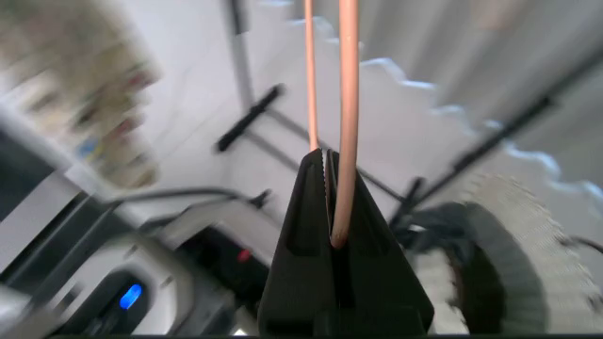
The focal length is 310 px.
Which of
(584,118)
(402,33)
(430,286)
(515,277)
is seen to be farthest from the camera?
(402,33)

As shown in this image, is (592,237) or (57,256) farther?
(592,237)

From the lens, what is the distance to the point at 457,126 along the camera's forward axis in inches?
52.33

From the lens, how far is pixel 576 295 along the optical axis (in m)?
0.670

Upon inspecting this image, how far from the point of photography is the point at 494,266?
3.016 feet

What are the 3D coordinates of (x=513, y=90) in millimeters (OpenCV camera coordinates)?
(770, -286, 1079)

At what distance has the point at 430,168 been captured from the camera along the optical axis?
1.245 metres

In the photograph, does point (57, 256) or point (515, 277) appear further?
point (515, 277)

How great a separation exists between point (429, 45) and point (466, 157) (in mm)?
715

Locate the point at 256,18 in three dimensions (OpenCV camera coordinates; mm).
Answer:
(-211, -760, 1511)

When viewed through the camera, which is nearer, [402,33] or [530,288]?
[530,288]

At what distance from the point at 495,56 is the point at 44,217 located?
1300 mm

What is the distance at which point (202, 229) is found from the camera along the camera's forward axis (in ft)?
2.804

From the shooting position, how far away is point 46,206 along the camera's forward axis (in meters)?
0.378

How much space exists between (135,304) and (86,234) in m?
0.114

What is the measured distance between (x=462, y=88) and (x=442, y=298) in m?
0.903

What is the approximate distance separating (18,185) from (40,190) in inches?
1.15

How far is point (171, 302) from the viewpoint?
1.155 ft

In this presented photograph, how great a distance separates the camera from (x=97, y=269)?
364mm

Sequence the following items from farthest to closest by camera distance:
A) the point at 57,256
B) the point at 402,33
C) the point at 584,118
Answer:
the point at 402,33, the point at 584,118, the point at 57,256

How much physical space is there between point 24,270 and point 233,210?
557 mm

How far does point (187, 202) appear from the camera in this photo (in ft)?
3.692

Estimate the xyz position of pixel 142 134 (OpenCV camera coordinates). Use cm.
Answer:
(-63.2, -14.6, 122.3)
